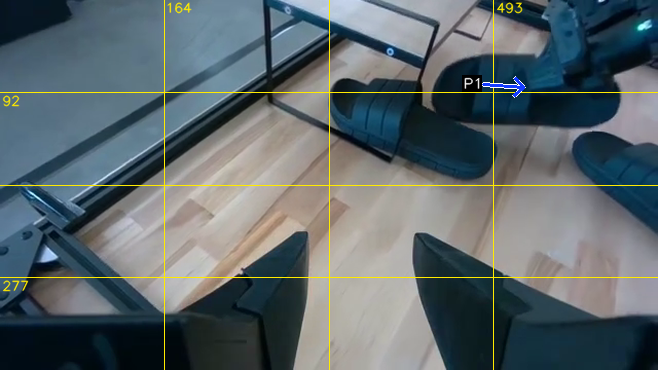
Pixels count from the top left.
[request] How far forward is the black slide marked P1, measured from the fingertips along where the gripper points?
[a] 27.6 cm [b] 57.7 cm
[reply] [a]
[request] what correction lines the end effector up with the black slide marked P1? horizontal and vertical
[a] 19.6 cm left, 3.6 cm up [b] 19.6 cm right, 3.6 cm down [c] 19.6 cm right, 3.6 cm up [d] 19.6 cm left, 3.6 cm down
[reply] [c]
